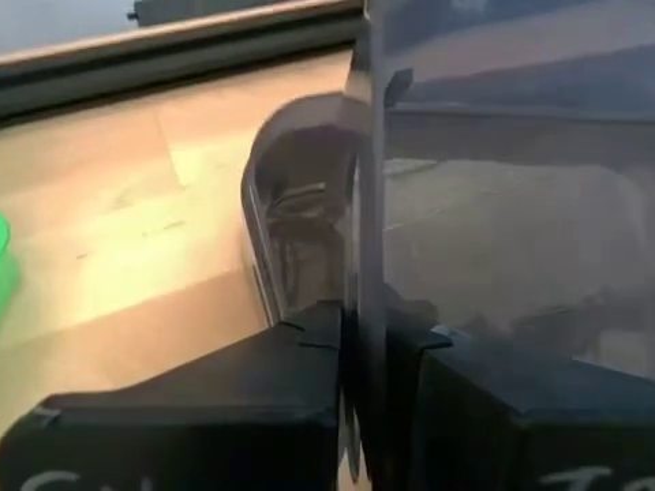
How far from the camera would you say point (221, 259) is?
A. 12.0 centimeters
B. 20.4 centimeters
B.
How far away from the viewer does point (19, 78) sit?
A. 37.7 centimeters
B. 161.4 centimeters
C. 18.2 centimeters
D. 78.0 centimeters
C.
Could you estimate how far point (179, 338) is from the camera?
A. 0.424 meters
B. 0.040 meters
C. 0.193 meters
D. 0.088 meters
C.
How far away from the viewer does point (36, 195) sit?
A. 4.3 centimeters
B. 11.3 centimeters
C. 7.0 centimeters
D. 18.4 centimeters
D.
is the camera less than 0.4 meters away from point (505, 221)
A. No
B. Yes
B.
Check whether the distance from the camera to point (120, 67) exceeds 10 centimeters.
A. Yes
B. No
A.
